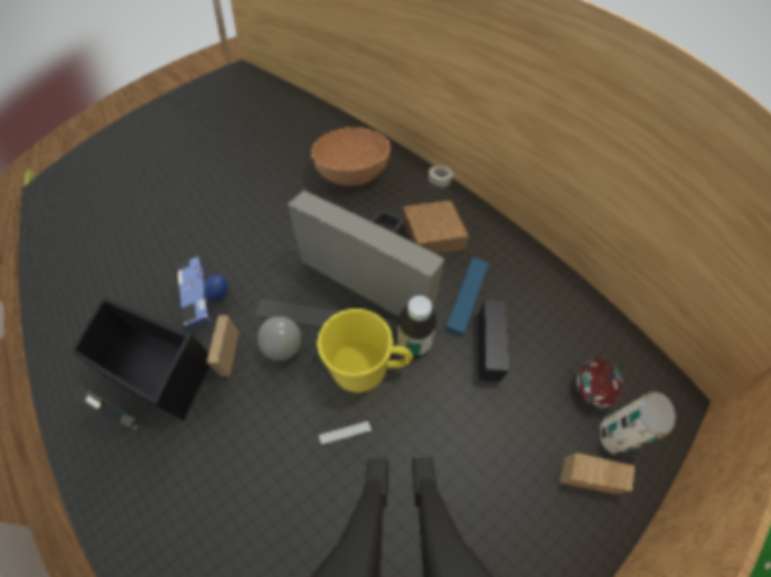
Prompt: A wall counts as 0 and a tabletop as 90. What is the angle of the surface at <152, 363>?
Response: Around 90°

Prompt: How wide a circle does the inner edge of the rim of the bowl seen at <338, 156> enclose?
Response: Around 15.8cm

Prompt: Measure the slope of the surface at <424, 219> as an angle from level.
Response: Around 0°

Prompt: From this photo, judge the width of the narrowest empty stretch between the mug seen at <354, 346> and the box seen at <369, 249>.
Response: Around 5.8cm

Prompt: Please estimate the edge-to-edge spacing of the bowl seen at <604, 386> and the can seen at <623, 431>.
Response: Around 1.3cm

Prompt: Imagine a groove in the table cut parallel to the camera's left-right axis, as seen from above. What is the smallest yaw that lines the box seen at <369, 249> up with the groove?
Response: Around 34°

